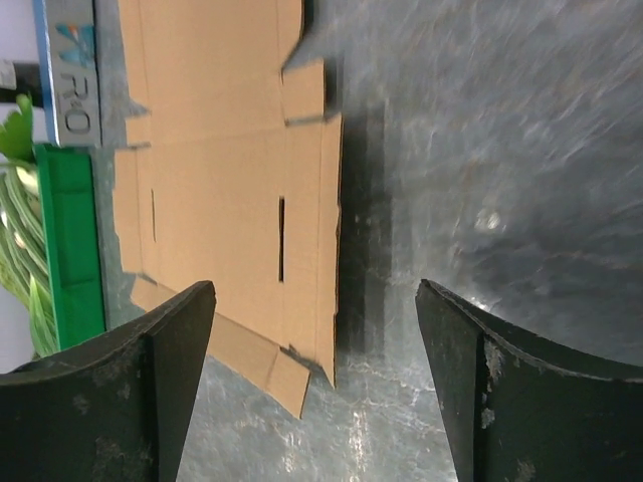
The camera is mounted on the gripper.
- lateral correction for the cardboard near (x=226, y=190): left
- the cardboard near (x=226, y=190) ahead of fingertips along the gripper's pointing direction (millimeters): 123
